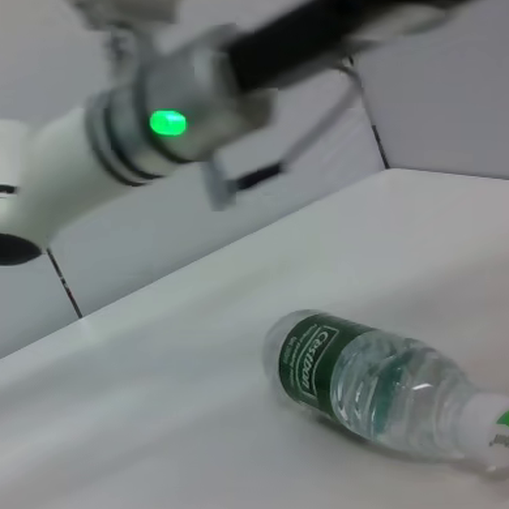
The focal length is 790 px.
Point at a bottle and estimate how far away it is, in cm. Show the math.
Position in the image: (385, 385)
Opposite edges: (378, 443), (417, 340)
Size in the image = √((417 - 378)² + (443 - 340)²) = 110 px
Physical size ≈ 5.8 cm
Distance = focal length · physical size / size in the image = 790 · 5.8 / 110 = 41.7 cm
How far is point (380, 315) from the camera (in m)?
0.59
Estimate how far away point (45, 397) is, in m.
0.70
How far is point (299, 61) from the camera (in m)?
0.40
